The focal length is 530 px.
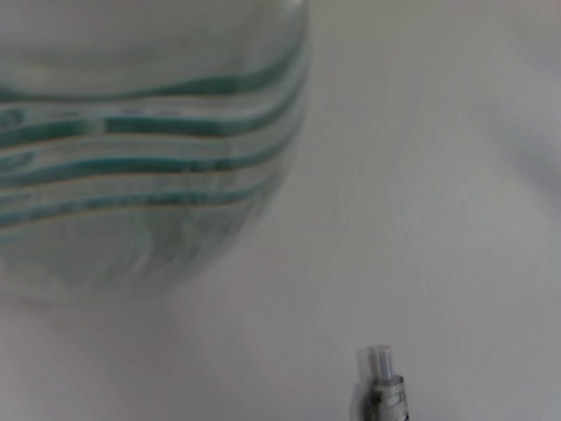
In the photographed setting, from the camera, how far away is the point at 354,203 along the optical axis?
0.214 m

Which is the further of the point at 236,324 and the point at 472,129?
the point at 472,129

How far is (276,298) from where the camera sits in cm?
20.0

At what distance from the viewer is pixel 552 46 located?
24.9 cm

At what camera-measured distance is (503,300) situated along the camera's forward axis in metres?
0.226

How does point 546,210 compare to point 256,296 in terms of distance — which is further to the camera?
point 546,210

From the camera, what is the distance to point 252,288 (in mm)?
199

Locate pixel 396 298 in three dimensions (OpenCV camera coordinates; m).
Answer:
(0.049, 0.034, 0.214)

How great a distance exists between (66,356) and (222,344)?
52mm

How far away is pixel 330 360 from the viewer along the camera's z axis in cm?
20.4

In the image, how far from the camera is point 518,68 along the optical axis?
24.2 cm

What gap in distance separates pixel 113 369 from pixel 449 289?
133mm

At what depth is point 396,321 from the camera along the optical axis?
21.3 cm

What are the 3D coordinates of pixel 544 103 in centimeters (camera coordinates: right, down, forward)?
(12.2, -5.0, 24.4)

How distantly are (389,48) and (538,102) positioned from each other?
0.075 metres

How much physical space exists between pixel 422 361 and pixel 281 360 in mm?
58

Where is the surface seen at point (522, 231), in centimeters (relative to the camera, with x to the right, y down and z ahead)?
(10.7, 0.8, 23.3)

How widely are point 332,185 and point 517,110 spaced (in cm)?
9.6

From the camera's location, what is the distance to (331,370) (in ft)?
0.666
